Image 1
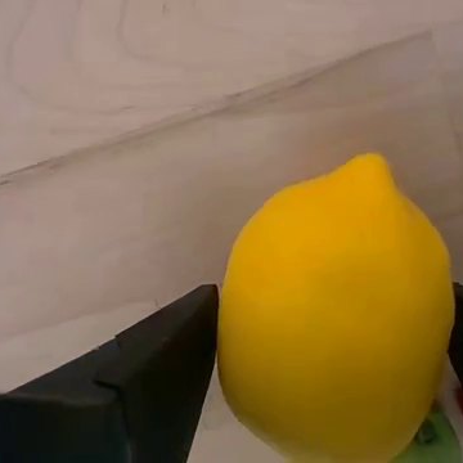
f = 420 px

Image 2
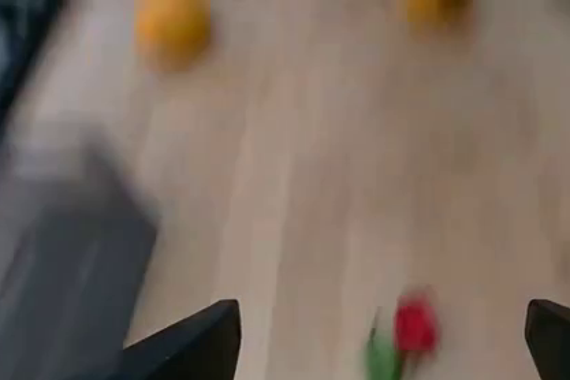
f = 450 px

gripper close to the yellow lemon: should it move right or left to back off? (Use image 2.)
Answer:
right
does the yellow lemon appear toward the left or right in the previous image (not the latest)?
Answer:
right
